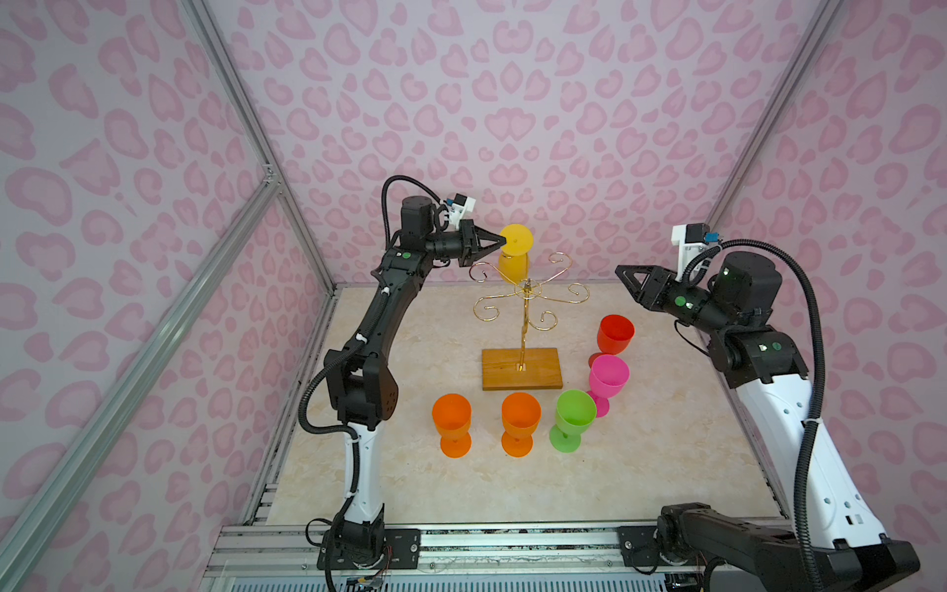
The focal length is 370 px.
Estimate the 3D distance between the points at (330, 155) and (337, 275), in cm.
42.8
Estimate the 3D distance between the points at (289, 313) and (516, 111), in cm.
80.7
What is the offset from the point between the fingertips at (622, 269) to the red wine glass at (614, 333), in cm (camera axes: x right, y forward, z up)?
7.5, 25.6, -12.6
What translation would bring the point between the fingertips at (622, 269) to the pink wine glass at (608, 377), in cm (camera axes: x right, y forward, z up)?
2.7, 16.1, -21.9
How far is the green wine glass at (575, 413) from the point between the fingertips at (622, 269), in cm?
34.4
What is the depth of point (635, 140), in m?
0.914
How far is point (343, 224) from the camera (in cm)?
108.4
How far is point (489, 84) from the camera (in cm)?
82.6
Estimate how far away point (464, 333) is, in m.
1.098
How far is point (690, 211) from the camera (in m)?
1.069
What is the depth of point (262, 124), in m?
0.865
